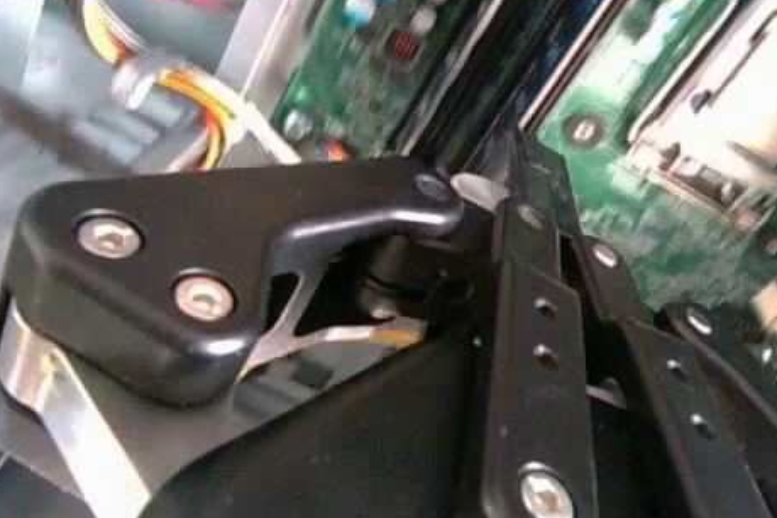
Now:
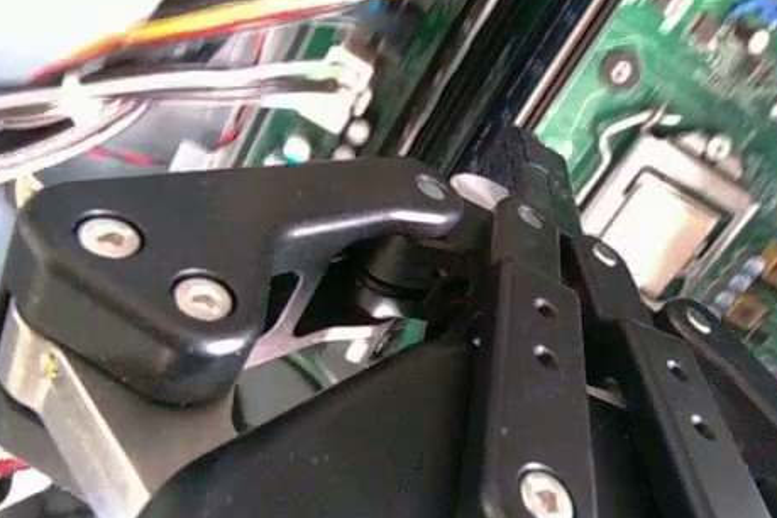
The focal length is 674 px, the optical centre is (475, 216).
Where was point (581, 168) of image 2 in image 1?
[698, 16]
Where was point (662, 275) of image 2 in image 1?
out of view
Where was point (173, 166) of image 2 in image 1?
[243, 14]
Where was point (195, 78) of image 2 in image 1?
out of view
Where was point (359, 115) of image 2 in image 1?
out of view
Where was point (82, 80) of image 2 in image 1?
out of view
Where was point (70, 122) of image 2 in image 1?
out of view
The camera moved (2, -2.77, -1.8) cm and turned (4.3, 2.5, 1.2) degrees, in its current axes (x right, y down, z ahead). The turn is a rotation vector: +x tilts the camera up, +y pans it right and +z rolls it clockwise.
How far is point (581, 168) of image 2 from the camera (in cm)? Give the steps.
In image 1: (698, 16)
Lens distortion: small
Corrected for the turn = (698, 16) rotated by (-4.3, -2.5, -1.2) degrees = (658, 68)
Disparity in y = 68 - 168 = -100 px
Pixels from centre = 68 - 216 = -148 px
Depth = (focal length * move down - pixels from centre * move ahead) / disparity = (674 * (-2.77) - (-148) * (-1.8)) / (-100) = (-1866.98 - 266.4) / (-100) = -2133.38 / (-100) = 21.3 cm
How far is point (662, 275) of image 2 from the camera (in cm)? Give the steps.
In image 1: out of view, so can't triangulate
Depth ≈ 21.7 cm
